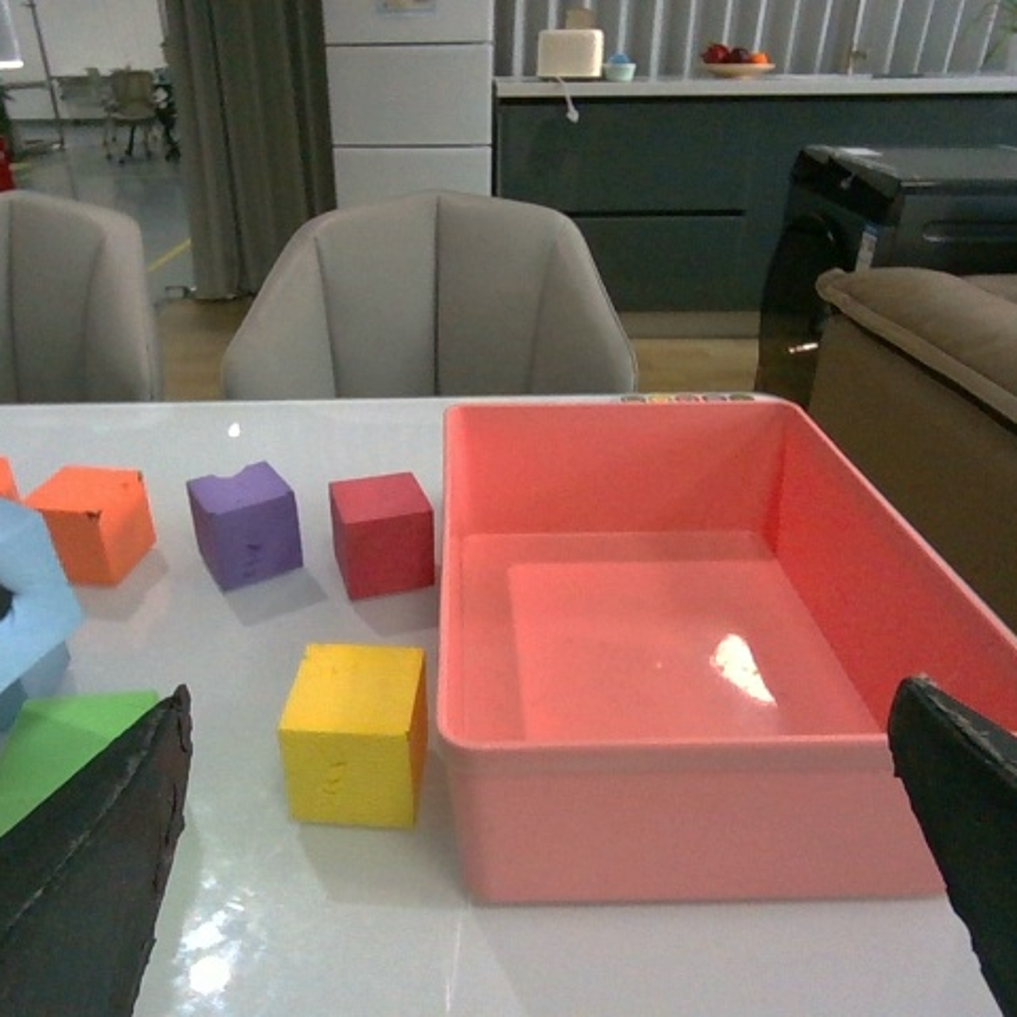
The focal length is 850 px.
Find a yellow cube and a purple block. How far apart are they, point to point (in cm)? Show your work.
Yellow cube: at (354, 719), depth ≈ 38.1 cm
Purple block: at (246, 518), depth ≈ 56.2 cm
Difference in the image plane ≈ 12.8 cm
Depth difference = 56.2 − 38.1 = 18.1 cm
Total distance = √(difference in the image plane² + depth difference²) = √(12.8² + 18.1²) = 22.2 cm
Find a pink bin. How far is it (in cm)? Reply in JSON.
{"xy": [687, 604], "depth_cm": 55.6}
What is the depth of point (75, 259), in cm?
104.5
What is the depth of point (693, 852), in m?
0.344
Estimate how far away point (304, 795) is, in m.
0.400
